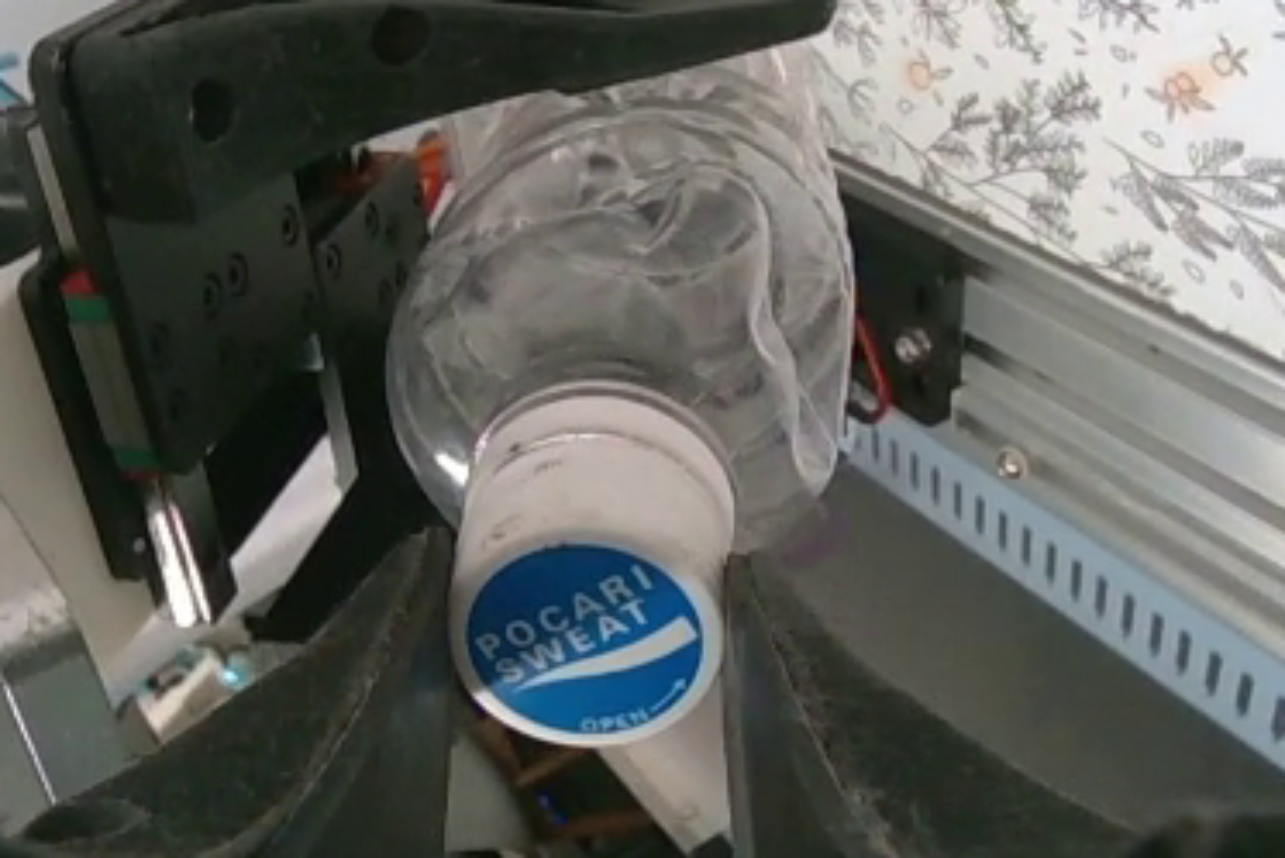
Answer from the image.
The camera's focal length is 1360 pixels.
Input: From a fixed spot the same distance from both, which of the white cap @ <597, 497> or the bottle @ <621, 329> would need less zoom to fill the frame?
Output: The bottle
Input: If y increases upward from the bottom of the image, is the y of the white cap @ <597, 497> minus the y of the bottle @ <621, 329> negative or positive?
Output: Negative
Input: Would the gripper need to open less wide for the bottle @ <621, 329> than for the white cap @ <597, 497>?
Output: No
